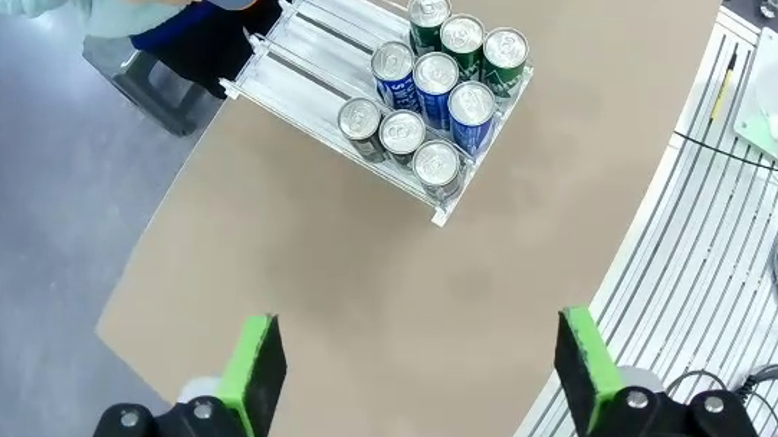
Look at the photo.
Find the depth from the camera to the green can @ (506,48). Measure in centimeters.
57.1 cm
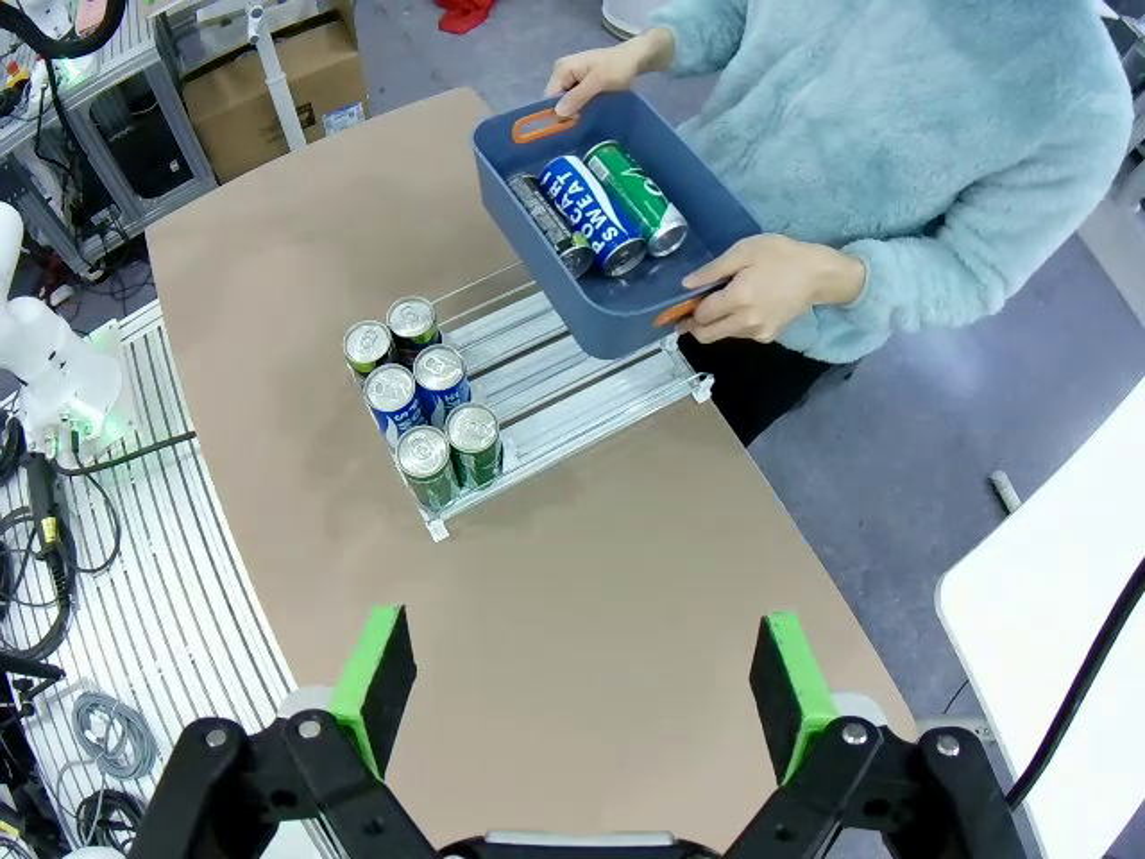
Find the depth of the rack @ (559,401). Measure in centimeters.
77.2 cm
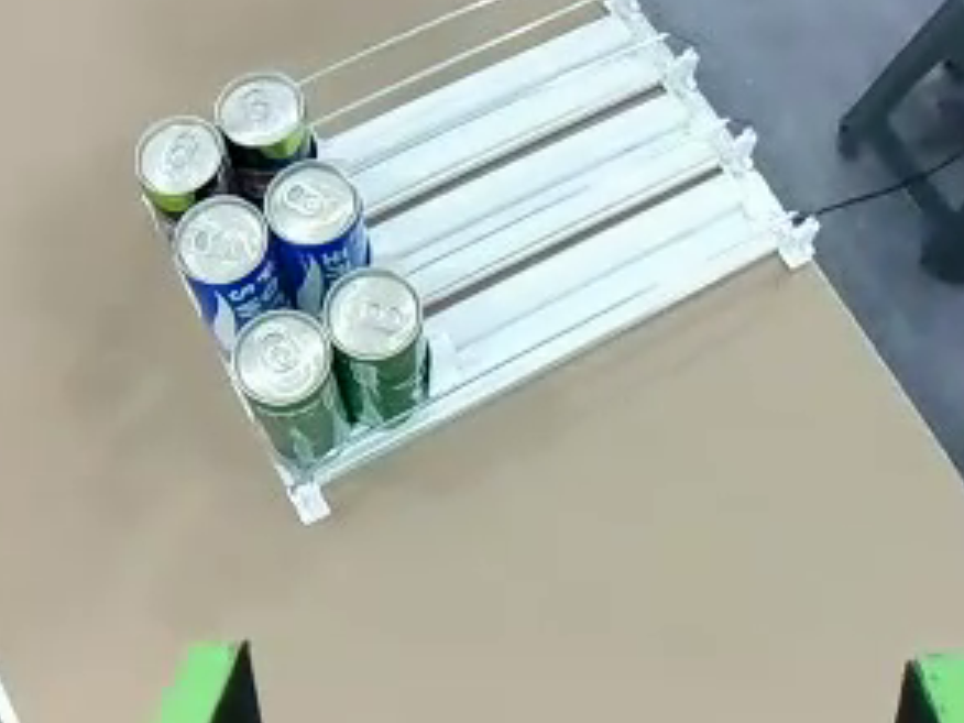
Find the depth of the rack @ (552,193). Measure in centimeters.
79.3 cm
